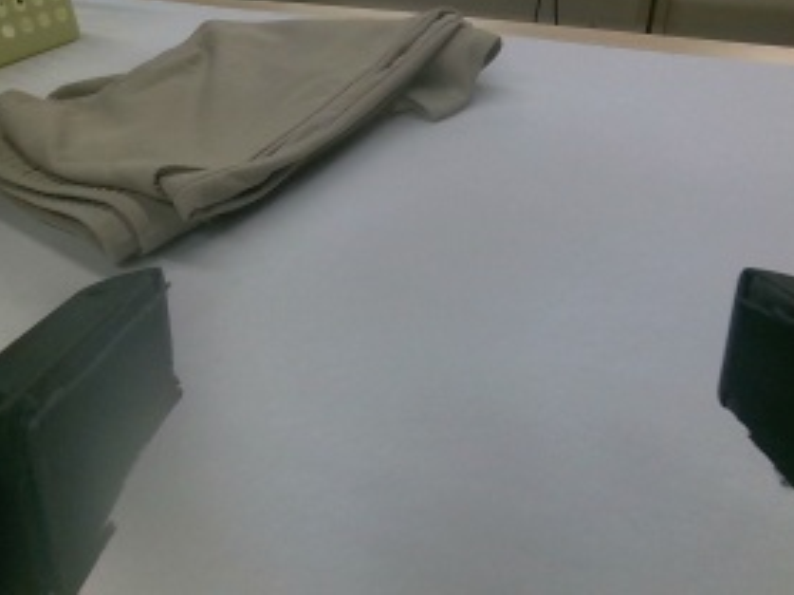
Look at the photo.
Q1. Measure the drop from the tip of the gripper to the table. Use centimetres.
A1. 6.4

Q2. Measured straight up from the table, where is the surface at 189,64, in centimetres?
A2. 1.5

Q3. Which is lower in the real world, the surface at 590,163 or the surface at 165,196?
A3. surface at 590,163

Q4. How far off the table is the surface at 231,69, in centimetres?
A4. 1.6

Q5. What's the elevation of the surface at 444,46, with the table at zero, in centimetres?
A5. 2.7

